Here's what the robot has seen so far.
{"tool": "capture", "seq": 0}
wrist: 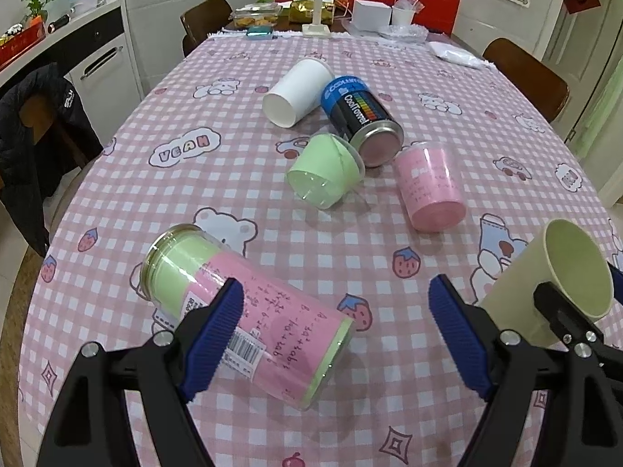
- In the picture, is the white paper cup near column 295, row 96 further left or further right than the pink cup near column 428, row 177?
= left
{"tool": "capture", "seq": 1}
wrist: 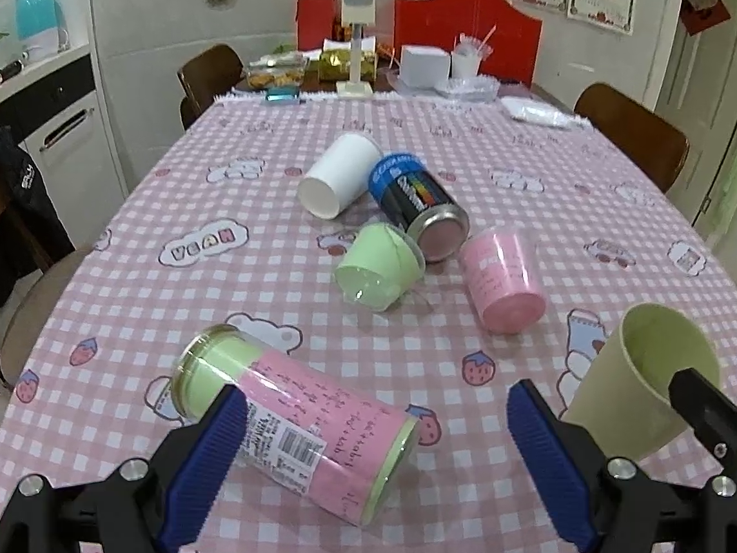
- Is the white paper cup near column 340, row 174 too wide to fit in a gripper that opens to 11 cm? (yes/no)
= no
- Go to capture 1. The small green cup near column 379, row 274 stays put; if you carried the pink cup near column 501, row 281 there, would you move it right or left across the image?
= left
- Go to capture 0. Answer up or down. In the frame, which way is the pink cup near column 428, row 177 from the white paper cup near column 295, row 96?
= down
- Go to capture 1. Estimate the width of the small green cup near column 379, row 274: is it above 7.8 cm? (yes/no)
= no
